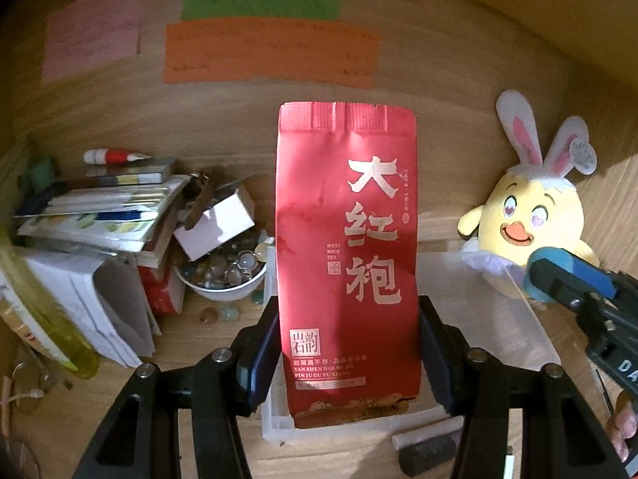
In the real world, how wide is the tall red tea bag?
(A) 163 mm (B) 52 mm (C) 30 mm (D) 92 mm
(B) 52 mm
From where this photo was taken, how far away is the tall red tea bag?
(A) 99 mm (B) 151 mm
(A) 99 mm
